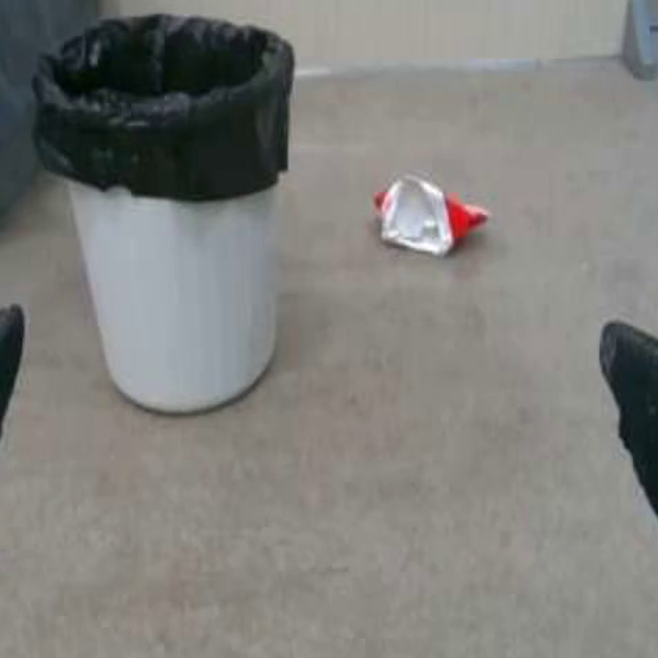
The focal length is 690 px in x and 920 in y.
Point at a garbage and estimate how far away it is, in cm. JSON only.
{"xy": [420, 216], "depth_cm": 92.5}
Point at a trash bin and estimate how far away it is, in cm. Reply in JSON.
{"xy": [159, 109], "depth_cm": 57.2}
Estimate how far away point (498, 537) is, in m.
0.565
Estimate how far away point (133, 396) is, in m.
0.727
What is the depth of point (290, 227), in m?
1.023
